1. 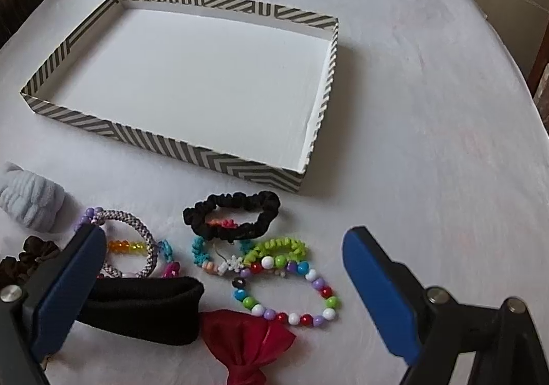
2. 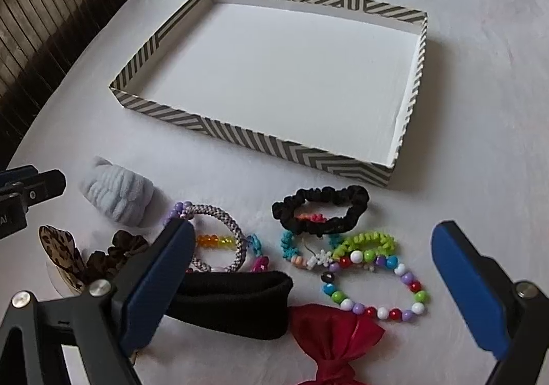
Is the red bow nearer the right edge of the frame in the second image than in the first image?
Yes.

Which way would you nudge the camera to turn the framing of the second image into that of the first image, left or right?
Right.

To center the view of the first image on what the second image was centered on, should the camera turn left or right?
Left.

